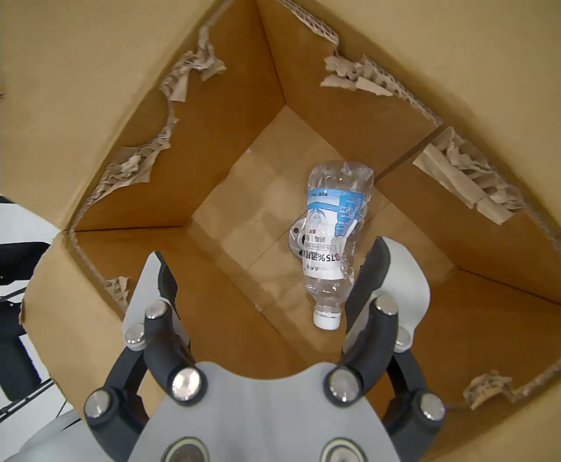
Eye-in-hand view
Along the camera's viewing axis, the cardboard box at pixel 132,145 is 164 mm out.
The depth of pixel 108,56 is 132 mm.
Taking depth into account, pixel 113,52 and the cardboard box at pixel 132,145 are 63 mm apart.
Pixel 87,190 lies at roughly 163 mm from the camera.
